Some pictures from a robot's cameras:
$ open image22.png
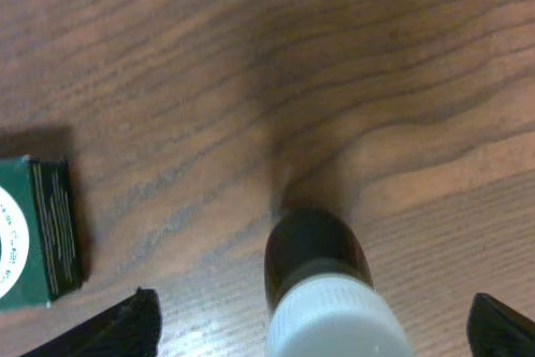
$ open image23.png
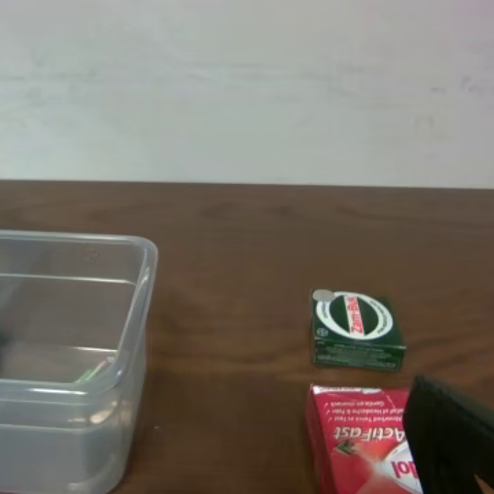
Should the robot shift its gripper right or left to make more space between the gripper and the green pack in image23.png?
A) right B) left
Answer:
B) left
